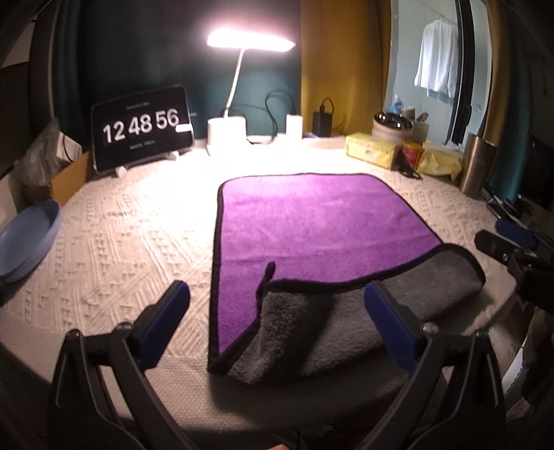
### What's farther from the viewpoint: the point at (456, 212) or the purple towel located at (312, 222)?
the point at (456, 212)

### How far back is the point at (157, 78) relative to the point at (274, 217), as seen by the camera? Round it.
0.11 m

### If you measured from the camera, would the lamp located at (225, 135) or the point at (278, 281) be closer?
the point at (278, 281)

